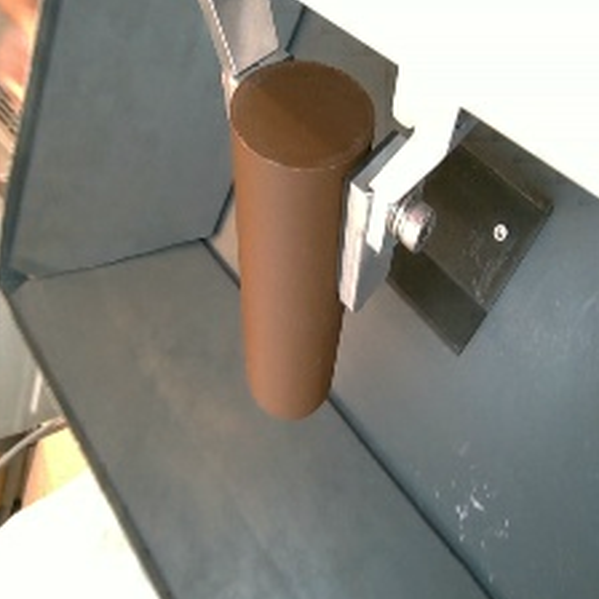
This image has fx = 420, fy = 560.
In this image, the depth of the spot at pixel 327,573 is roughly thirty-seven centimetres.
The distance from the spot at pixel 300,161 to the spot at pixel 437,143 is three centimetres.
The nearer to the camera, of the spot at pixel 437,143 and the spot at pixel 276,343, is the spot at pixel 437,143.
Along the camera's viewing axis, the spot at pixel 300,161 is eleven centimetres out.
